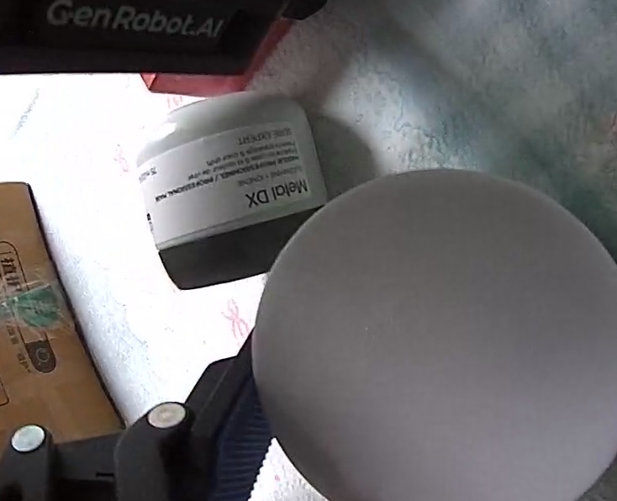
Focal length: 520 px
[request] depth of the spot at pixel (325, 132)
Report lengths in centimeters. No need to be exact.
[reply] 15 cm
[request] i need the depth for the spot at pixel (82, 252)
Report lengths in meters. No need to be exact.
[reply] 0.26 m
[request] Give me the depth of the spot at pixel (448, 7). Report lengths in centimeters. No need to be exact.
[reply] 12 cm
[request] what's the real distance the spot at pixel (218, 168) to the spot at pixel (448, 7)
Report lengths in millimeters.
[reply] 73 mm
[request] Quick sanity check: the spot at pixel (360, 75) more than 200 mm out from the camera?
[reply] no
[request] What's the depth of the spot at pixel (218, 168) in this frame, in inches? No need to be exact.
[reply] 5 in
